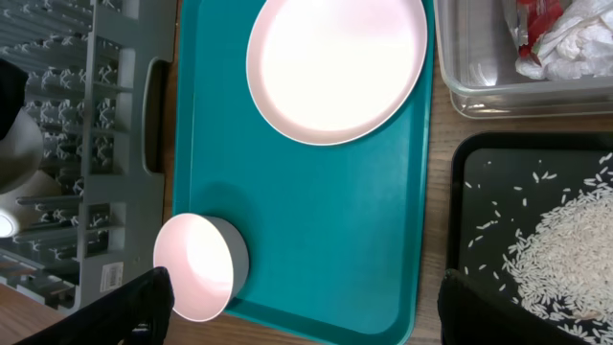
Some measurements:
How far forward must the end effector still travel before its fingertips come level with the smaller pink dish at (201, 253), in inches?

9.3 inches

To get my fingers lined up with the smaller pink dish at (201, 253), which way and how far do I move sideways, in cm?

left by 12.9 centimetres

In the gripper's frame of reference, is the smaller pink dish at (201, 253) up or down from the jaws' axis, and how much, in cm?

down by 18.3 centimetres

